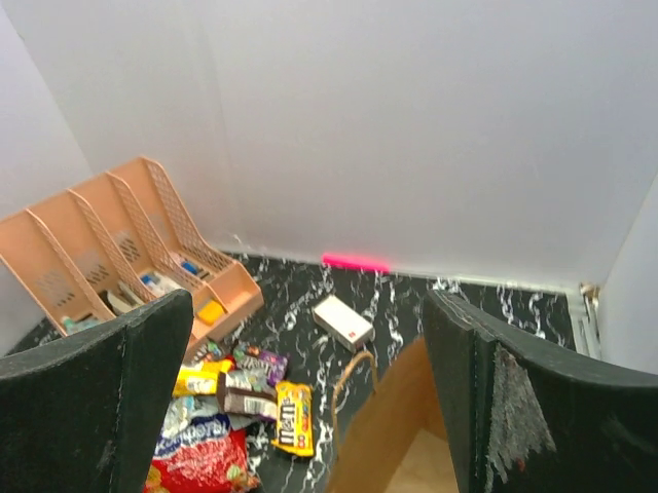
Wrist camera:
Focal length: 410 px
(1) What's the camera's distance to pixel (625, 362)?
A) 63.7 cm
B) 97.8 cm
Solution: A) 63.7 cm
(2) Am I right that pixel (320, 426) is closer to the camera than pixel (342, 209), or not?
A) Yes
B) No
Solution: A) Yes
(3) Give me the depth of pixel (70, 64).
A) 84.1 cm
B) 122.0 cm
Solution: A) 84.1 cm
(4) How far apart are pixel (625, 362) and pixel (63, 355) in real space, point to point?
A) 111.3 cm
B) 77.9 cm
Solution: B) 77.9 cm
